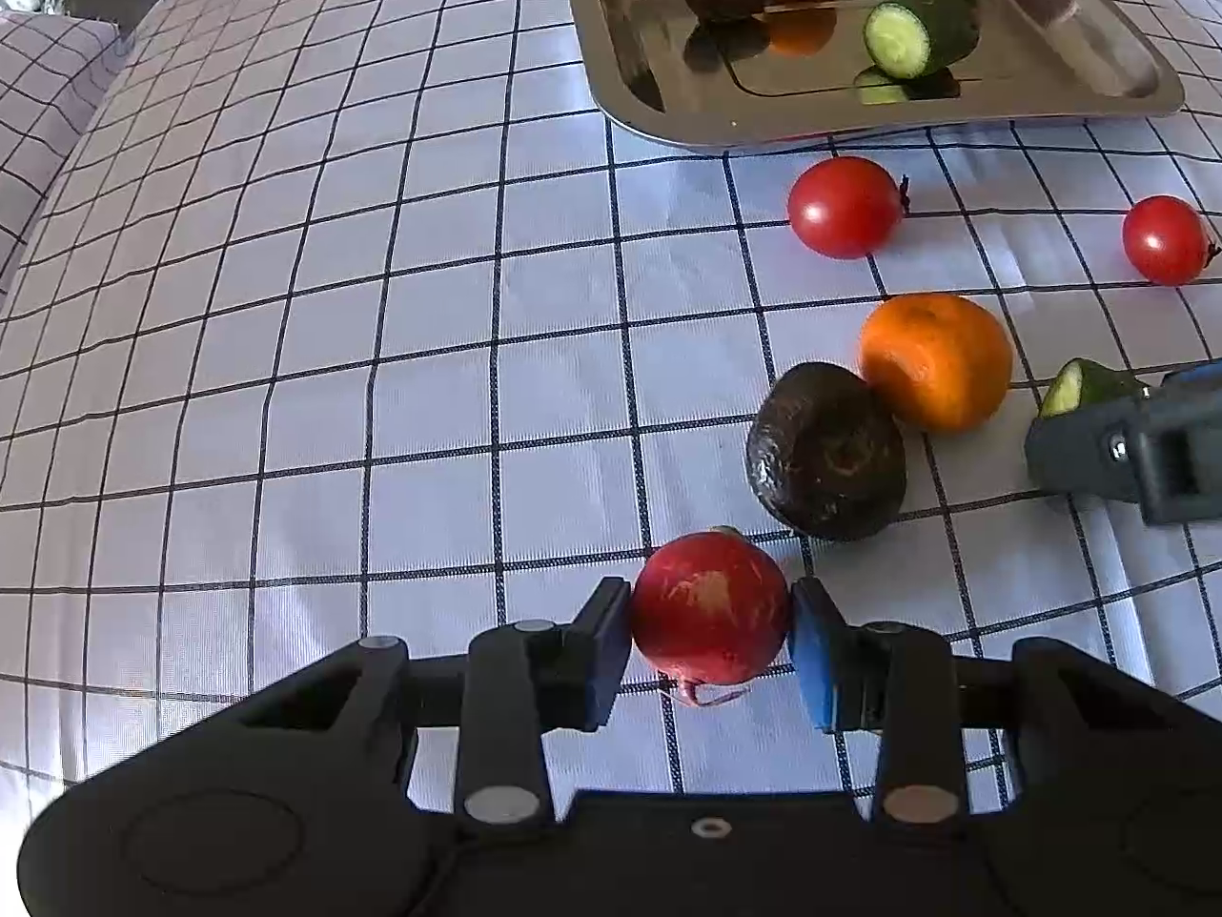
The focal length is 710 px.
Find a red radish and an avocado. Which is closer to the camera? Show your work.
Red radish: pixel (709, 613), depth ~ 14.1 cm
Avocado: pixel (826, 452), depth ~ 16.9 cm
Comparison: 14.1 < 16.9
Answer: red radish
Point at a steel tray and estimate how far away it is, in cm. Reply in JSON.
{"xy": [899, 115], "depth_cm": 21.6}
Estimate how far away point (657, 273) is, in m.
0.226
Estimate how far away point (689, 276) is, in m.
0.225
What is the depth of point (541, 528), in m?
0.190
